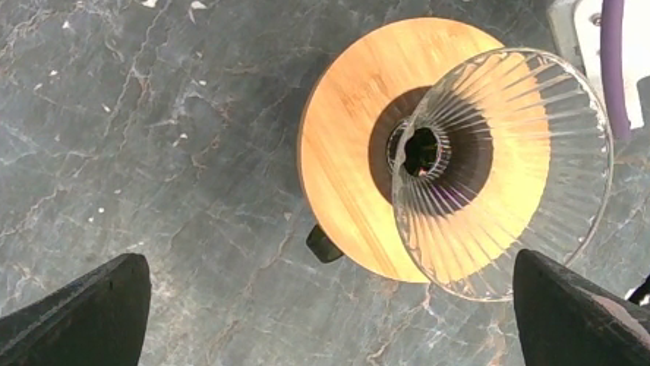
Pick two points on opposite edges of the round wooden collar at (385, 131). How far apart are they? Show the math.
True size ~ 10.8 cm
Opposite edges: (347, 253), (422, 18)
Apparent size = sqrt((422 - 347)**2 + (253 - 18)**2) = 247 px
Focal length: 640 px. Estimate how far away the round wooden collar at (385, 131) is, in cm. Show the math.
Depth = focal length * true size / apparent size = 640 * 10.8 / 247 = 28.0 cm
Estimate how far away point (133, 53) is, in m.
0.34
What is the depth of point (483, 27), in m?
0.39
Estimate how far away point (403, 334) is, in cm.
39.6
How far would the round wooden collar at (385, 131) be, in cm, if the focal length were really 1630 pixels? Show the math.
Depth = focal length * true size / apparent size = 1630 * 10.8 / 247 = 71.3 cm
